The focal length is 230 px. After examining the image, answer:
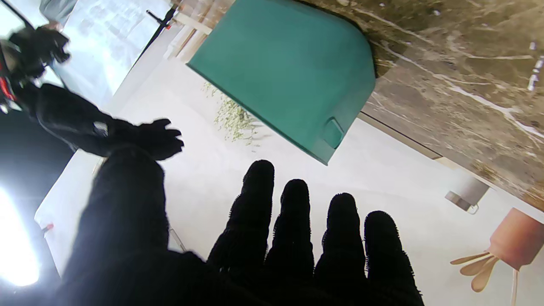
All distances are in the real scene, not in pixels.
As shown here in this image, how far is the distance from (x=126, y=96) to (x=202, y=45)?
94.7cm

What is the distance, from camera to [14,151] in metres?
2.25

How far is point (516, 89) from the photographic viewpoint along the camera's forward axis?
0.19m

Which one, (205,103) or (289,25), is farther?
(205,103)

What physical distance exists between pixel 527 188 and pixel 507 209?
0.505 feet

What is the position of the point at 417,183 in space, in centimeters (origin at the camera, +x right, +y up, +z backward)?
(32.6, -6.2, -53.1)

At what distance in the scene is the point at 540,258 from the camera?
42.1 cm

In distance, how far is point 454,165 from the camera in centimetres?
50.4

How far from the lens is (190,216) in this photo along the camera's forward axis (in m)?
0.78

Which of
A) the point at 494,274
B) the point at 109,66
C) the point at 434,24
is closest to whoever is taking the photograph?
the point at 434,24

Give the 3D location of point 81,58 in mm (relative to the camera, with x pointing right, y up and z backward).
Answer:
(-1639, 830, -1935)

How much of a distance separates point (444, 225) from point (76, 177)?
137.4cm

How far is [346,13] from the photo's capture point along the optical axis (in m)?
0.25

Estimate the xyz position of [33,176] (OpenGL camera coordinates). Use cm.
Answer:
(-242.2, -19.4, -228.8)

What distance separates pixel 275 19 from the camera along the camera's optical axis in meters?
0.29

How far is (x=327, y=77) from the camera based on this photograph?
254 millimetres

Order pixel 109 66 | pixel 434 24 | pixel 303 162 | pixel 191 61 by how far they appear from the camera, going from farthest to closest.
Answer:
pixel 109 66, pixel 303 162, pixel 191 61, pixel 434 24

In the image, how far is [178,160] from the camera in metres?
0.85

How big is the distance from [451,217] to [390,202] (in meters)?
0.12

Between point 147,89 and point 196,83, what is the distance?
0.28m

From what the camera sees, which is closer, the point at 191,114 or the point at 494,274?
the point at 494,274

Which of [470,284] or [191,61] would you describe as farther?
[470,284]

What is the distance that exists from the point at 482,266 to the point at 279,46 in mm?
563
